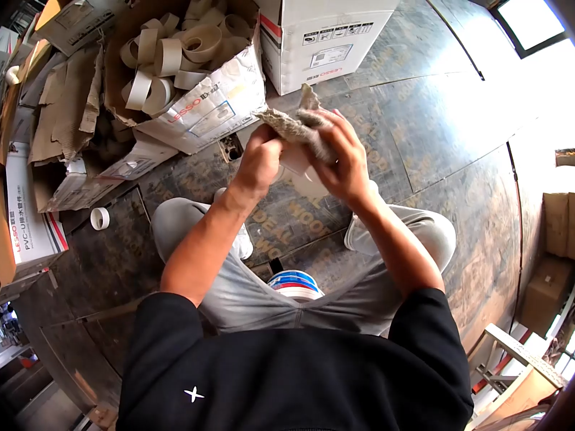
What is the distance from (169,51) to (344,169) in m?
0.464

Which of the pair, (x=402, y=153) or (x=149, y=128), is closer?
(x=149, y=128)

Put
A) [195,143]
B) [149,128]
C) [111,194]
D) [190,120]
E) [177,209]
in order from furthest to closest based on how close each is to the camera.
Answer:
[111,194], [195,143], [190,120], [149,128], [177,209]

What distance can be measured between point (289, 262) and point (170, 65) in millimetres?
770

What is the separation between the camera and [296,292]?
605 millimetres

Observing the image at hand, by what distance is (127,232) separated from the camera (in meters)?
0.806

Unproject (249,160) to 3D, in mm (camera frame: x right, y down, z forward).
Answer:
(-50, -73, 282)

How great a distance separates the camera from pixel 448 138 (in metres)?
0.795

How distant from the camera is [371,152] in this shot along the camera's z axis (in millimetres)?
808

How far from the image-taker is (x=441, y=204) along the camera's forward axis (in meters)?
0.833

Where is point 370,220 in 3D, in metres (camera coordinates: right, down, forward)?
(0.132, 0.009, 0.334)

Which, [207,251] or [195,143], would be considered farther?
[195,143]

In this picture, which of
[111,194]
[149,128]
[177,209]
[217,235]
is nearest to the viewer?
[217,235]

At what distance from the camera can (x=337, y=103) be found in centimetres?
78.0

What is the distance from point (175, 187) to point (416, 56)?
1.310 m

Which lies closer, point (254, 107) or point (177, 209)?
point (177, 209)

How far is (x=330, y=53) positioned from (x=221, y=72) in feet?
1.211

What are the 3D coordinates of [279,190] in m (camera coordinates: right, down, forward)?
(-0.031, -0.096, 0.826)

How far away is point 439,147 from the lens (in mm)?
800

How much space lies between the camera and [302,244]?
83.9cm

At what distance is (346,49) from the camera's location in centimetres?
55.0

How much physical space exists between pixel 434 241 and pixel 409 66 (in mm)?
925

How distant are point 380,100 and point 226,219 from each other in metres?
0.831
